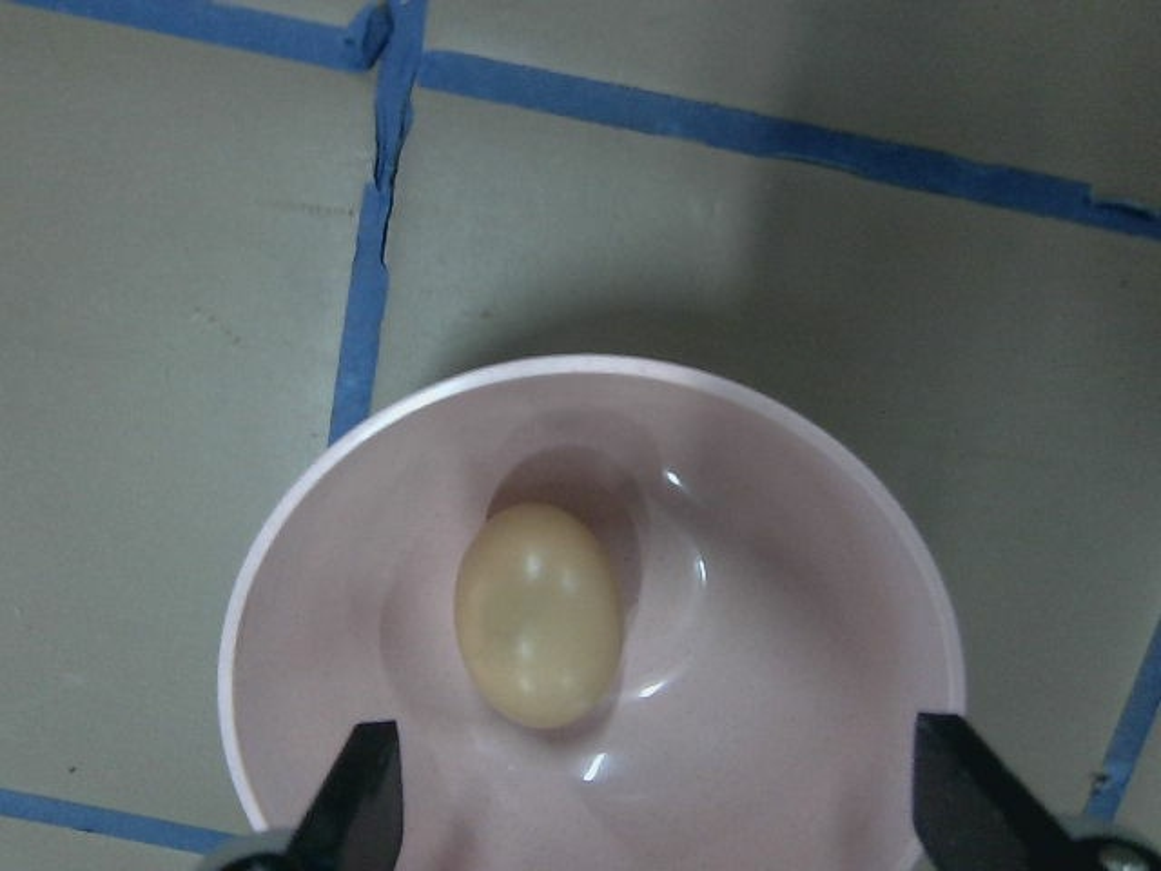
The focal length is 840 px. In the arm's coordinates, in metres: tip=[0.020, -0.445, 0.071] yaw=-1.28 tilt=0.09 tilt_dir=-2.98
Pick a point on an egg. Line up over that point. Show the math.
Egg: pixel (537, 594)
Where the gripper would land: (635, 599)
Gap right in the image ≈ -0.024 m
Gap up in the image ≈ 0.013 m
Image right, in the arm's axes = (cos(yaw), sin(yaw)) = (cos(-1.28), sin(-1.28)) = (0.287, -0.958)
Image up, in the arm's axes = (-sin(yaw), cos(yaw)) = (0.958, 0.287)
Move = gap right * image right + gap up * image up = -0.024 * (0.287, -0.958) + 0.013 * (0.958, 0.287) = (0.006, 0.027) m
Goal = tip + move = (0.020, -0.445) + (0.006, 0.027) = (0.026, -0.418) m
Length of the move = sqrt(0.006^2 + 0.027^2) = 0.028 m
Lined up before the move (within 0.02 m)? 0.028 >= 0.02, so no
